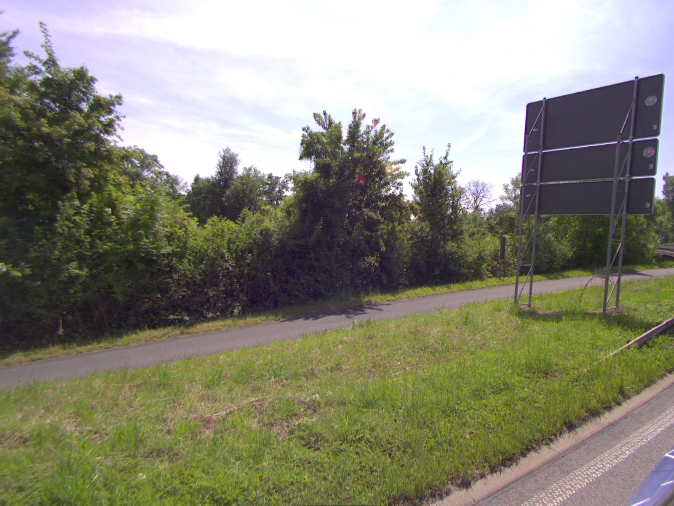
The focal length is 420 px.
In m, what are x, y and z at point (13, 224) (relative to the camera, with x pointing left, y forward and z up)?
(8.35, 10.90, 0.72)

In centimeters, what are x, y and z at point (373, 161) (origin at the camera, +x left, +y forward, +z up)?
(-127, 1444, 304)

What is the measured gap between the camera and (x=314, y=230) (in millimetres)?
13267

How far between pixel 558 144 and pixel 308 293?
26.7ft

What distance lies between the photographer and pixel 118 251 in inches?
426

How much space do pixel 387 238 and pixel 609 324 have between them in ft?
31.8

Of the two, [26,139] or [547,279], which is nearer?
[26,139]

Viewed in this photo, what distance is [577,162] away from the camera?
32.6ft

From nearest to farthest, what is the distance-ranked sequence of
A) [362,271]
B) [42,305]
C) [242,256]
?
[42,305]
[242,256]
[362,271]

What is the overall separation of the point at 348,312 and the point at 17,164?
965 cm

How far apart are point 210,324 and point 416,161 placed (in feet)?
40.2

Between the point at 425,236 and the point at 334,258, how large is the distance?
5.02 m

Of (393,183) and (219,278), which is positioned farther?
(393,183)

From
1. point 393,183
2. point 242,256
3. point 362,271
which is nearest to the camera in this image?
point 242,256

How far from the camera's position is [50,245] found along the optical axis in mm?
10004

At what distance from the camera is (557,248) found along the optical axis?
72.6 ft

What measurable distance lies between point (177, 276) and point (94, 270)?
7.09 ft

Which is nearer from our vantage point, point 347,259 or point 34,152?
point 34,152

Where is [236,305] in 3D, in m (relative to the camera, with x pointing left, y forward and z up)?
(2.85, 11.90, -1.42)

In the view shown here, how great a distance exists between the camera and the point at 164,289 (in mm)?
11744

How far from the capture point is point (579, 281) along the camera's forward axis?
17.9 metres

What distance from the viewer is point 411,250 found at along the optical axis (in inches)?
615

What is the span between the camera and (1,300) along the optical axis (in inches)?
373
